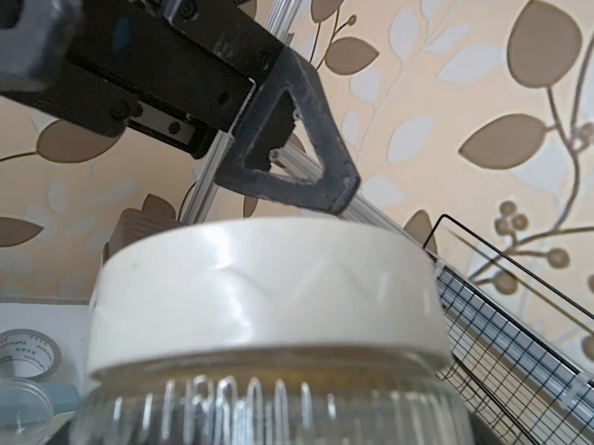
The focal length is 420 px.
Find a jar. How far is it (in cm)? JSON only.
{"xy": [211, 440], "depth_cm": 6.4}
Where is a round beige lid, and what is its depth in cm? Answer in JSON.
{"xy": [258, 282], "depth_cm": 7.0}
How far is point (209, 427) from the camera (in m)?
0.065
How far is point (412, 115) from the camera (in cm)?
57.3
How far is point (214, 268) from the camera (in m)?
0.072
